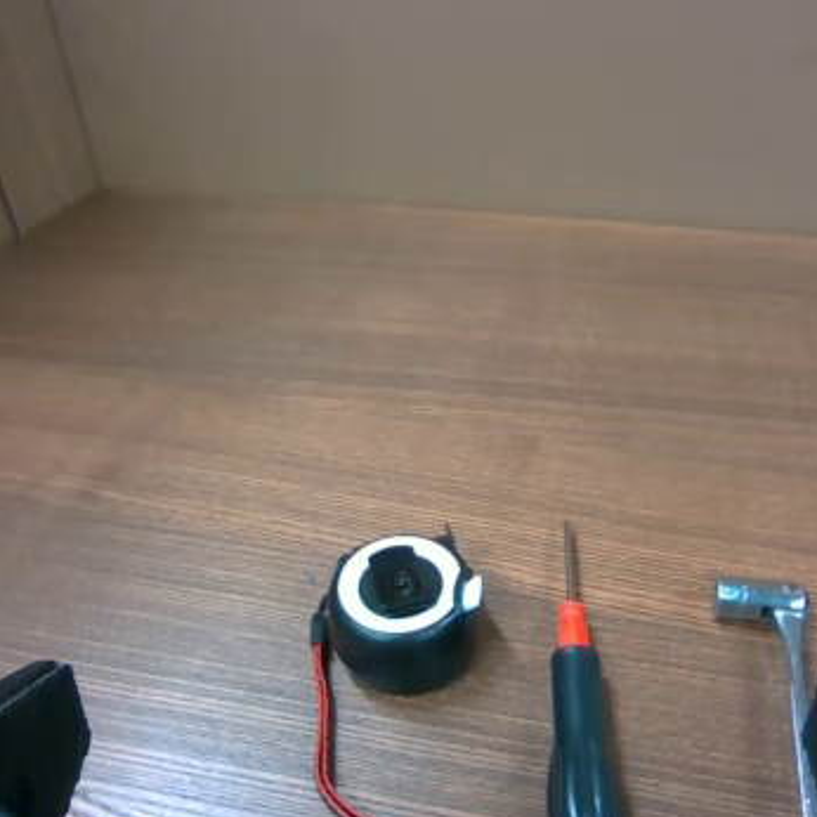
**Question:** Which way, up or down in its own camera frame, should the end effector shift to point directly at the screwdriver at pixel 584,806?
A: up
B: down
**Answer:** B

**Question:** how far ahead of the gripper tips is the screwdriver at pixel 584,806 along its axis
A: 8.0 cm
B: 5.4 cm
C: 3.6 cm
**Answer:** A

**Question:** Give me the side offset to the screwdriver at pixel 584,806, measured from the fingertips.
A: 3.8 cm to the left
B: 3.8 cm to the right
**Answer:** B

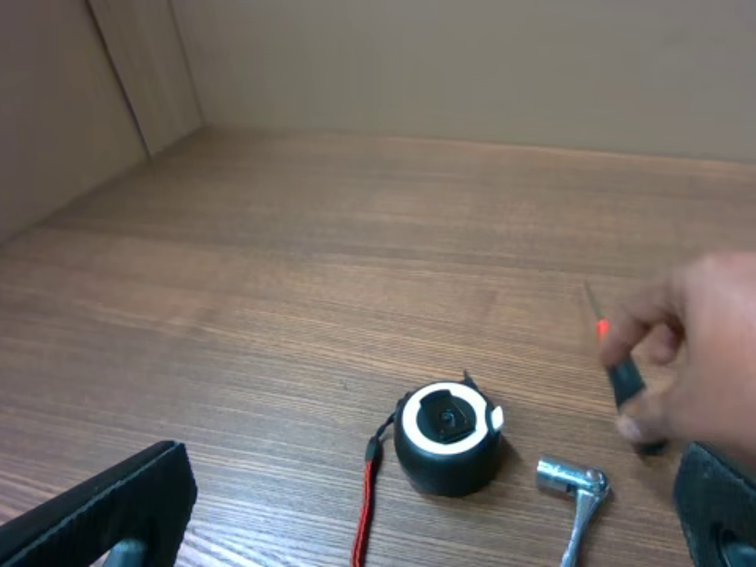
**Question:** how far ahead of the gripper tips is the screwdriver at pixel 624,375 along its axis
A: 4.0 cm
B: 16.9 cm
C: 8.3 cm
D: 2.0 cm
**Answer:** B

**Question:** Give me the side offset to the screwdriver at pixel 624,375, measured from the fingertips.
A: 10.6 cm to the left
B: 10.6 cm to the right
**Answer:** B

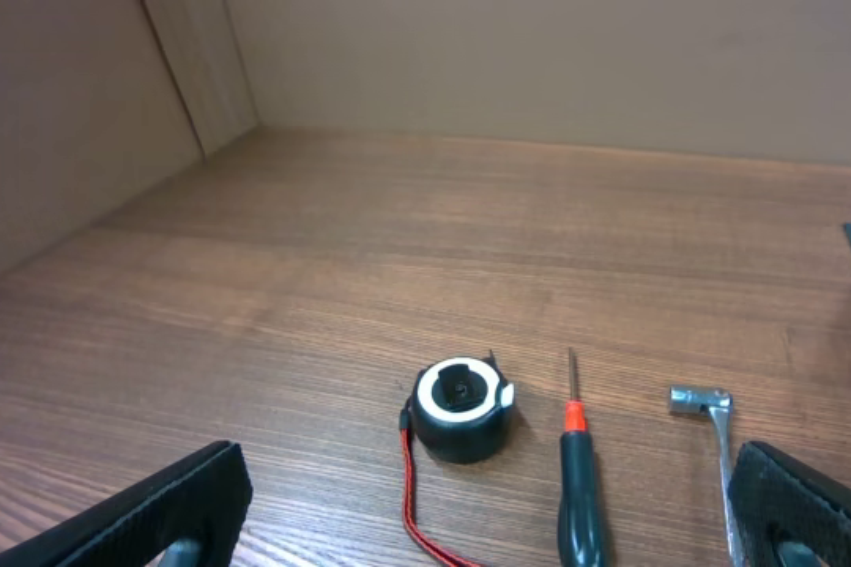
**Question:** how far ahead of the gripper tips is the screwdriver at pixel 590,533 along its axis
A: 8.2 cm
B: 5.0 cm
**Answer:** A

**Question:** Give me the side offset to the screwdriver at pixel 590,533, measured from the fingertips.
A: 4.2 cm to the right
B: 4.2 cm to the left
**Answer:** A

